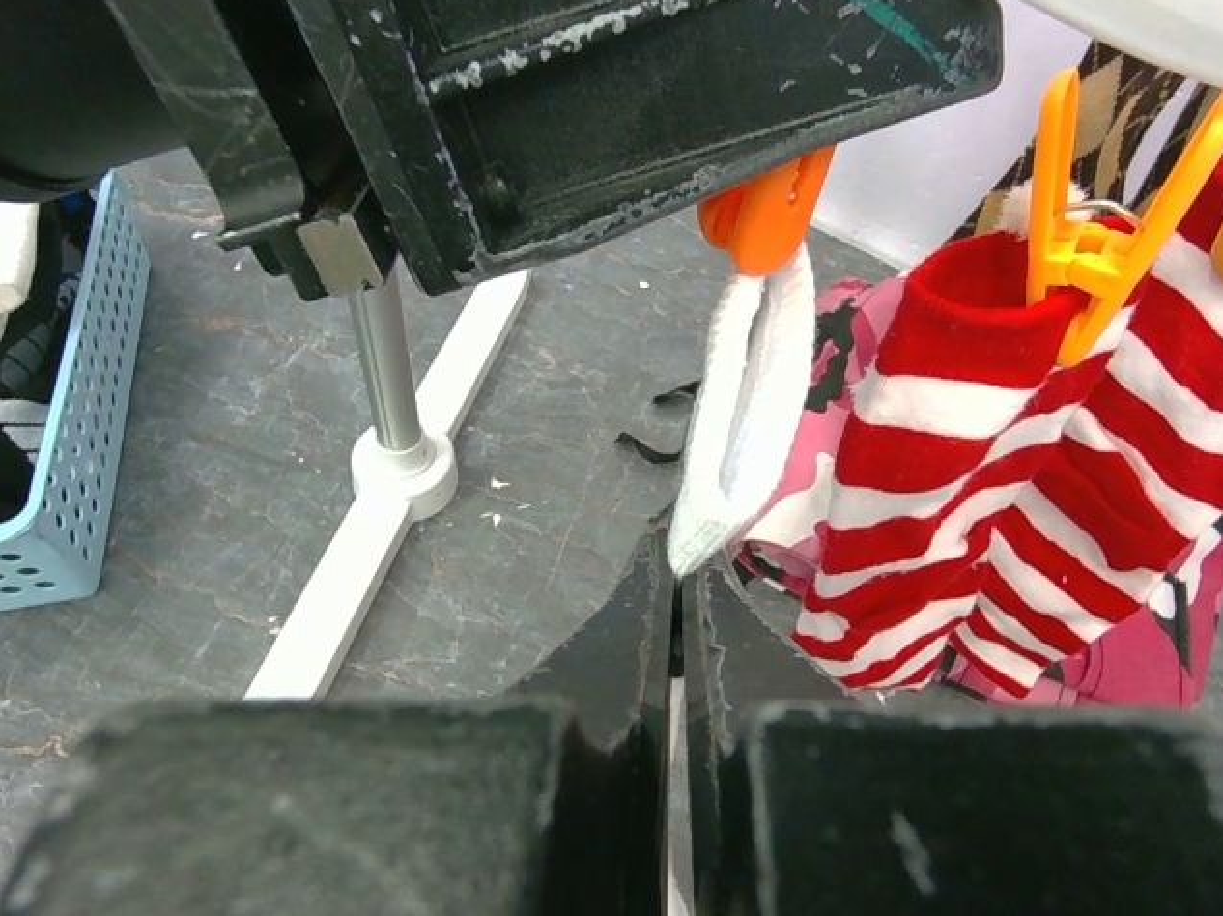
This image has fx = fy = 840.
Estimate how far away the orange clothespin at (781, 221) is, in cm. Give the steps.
Real span ≈ 1.3 cm
Endpoints: (762, 176), (795, 252)
Span in the image = √((795 − 762)² + (252 − 176)²) = 83 px
Distance = focal length × real span ÷ span in the image = 840 × 1.3 ÷ 83 = 13.2 cm
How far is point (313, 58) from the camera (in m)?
0.098
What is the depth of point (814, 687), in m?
0.081
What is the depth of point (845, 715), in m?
0.033
